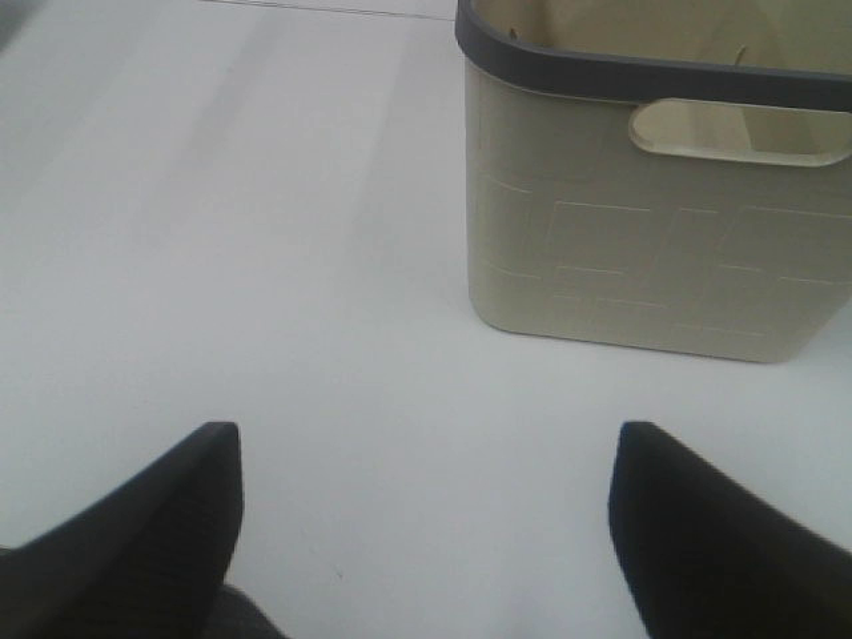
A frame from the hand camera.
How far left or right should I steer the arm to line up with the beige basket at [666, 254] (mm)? right: 129 millimeters
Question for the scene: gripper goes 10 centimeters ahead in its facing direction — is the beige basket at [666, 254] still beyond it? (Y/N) Y
